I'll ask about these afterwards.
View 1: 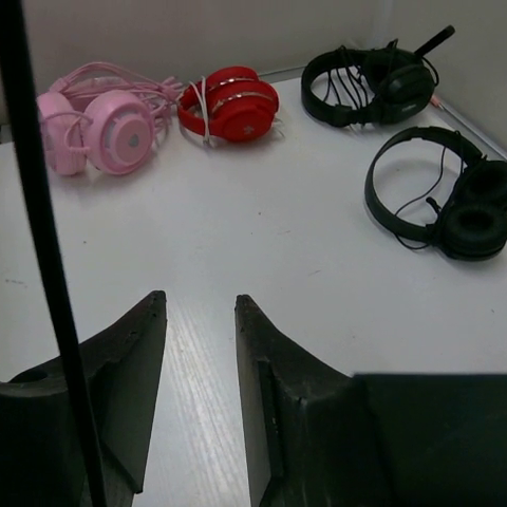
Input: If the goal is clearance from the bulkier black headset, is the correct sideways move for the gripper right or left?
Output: left
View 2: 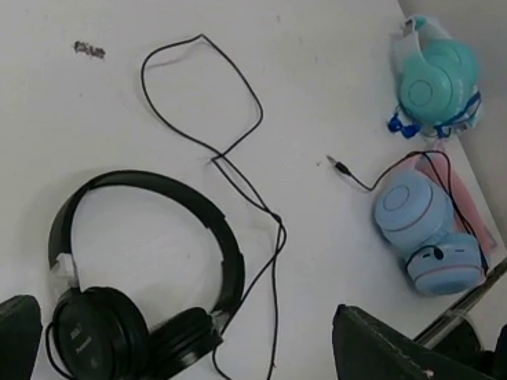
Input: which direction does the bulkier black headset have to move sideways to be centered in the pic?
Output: right
